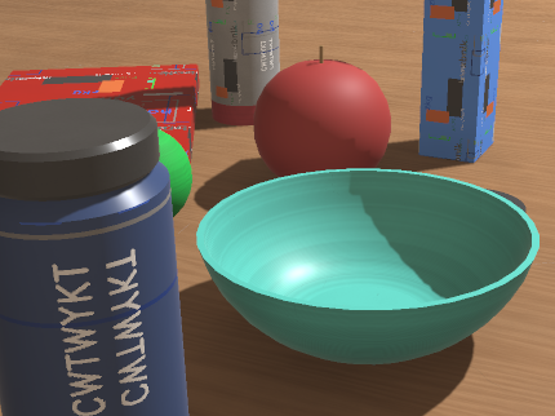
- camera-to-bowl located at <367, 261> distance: 46.4 centimetres
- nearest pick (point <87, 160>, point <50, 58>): point <87, 160>
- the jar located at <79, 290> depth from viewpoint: 28.7 centimetres
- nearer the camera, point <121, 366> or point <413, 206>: point <121, 366>
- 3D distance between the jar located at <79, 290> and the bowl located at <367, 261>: 20.6 centimetres
